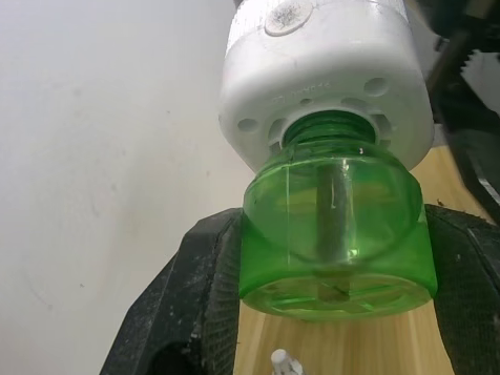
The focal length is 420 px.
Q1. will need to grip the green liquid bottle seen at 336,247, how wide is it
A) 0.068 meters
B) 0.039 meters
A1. B

